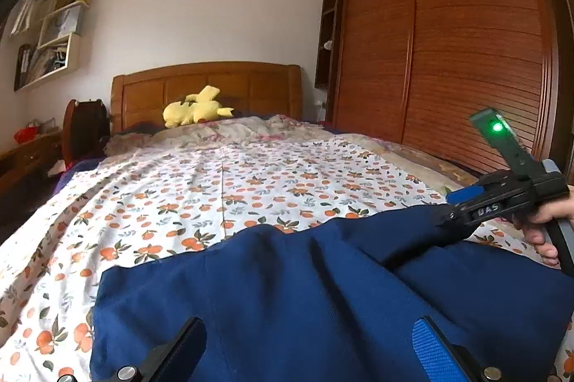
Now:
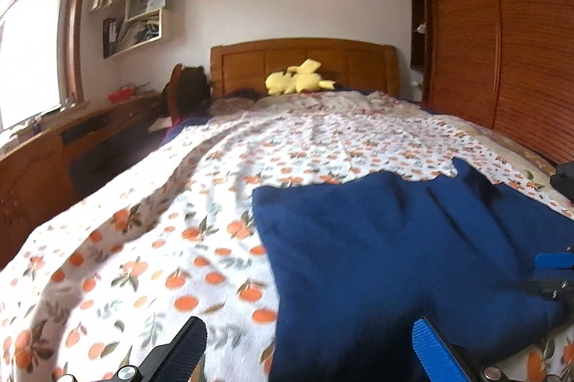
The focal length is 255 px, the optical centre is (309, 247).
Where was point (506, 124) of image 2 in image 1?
[417, 135]
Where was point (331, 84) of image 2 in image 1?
[229, 111]
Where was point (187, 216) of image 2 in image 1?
[42, 313]
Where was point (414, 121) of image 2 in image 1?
[313, 144]
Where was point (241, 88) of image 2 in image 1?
[139, 121]
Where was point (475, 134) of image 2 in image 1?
[382, 152]
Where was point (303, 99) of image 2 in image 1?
[199, 130]
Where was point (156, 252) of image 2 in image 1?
[13, 371]
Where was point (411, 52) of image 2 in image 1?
[316, 70]
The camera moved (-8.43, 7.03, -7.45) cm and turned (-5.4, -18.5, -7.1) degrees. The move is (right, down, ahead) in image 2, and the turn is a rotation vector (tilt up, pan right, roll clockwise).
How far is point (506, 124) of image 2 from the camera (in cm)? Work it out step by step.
Match in image 1: (417, 135)
Lens distortion: too large to triangulate
Depth ≈ 83.6 cm
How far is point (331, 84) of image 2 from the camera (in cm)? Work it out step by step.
Match in image 1: (229, 111)
Lens distortion: too large to triangulate
Depth ≈ 144.4 cm
